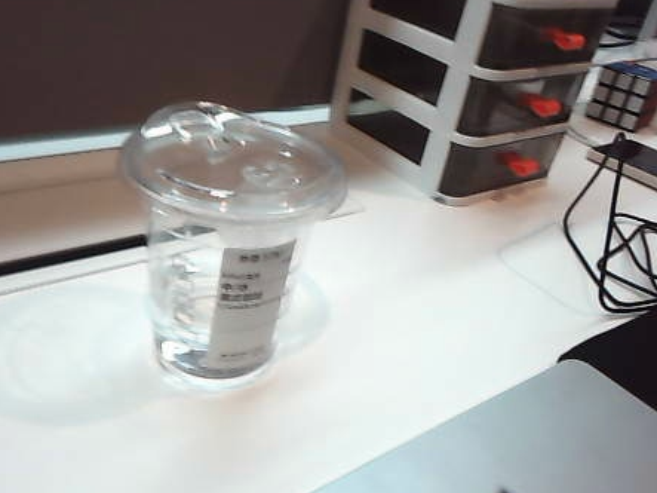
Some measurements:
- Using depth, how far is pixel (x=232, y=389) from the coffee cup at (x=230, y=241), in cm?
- About 9 cm apart.
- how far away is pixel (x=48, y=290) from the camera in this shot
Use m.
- It's about 0.35 m away.
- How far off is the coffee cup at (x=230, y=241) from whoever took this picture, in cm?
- Depth: 26 cm.
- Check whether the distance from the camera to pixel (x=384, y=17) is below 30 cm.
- nope
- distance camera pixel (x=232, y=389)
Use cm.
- It's about 31 cm away.
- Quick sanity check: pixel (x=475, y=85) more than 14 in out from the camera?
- yep
